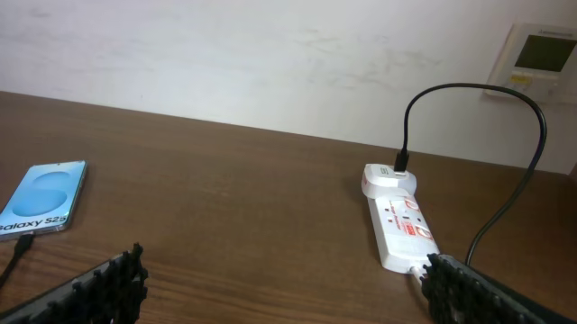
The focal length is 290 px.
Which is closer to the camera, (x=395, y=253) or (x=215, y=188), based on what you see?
(x=395, y=253)

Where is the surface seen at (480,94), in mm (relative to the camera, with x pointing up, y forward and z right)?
(127, 549, 369)

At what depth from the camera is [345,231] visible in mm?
376

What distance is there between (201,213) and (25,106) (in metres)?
0.512

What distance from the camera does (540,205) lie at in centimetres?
48.6

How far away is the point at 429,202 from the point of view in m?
0.457

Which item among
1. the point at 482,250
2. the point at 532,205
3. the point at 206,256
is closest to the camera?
the point at 206,256

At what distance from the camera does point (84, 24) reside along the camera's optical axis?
0.560m

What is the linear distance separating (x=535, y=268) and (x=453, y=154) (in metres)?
0.299

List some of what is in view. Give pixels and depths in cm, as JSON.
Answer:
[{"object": "wall panel", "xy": [544, 49], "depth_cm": 45.5}]

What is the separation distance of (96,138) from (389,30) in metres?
0.553

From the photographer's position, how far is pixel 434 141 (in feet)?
1.981

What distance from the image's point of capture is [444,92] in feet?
1.822

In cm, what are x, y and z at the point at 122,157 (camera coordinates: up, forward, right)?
(0.7, 47.1, -26.5)

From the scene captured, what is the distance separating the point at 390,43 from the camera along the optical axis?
1.728 ft

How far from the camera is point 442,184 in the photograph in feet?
1.686

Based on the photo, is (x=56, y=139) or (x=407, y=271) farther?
(x=56, y=139)

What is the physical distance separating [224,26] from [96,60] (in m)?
0.281
